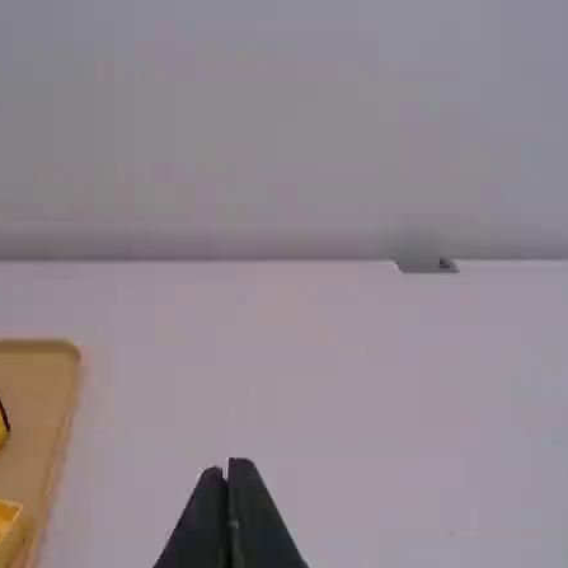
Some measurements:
Seen from the camera, the brown tray at pixel (40, 381) lies at a depth of 388 mm.
In the photo, the brown tray at pixel (40, 381) is found to the left of the gripper.
